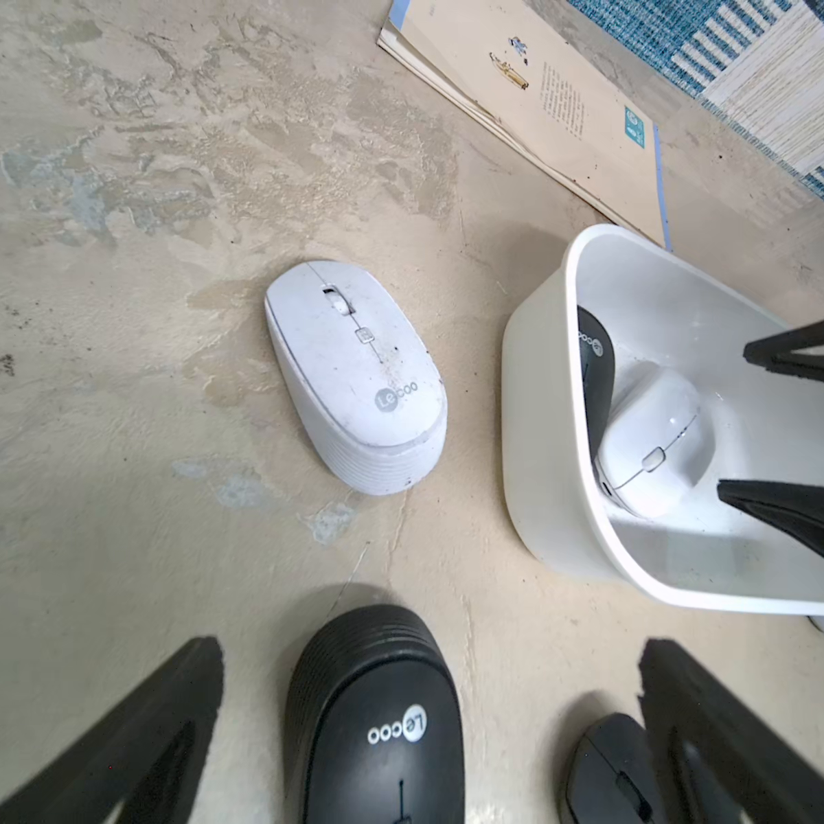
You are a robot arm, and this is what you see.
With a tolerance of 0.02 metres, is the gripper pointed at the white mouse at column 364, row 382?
no
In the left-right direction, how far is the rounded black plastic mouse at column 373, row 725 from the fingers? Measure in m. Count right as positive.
-0.020
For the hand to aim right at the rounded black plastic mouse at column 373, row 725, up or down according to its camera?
down
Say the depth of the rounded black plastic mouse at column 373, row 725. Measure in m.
0.139
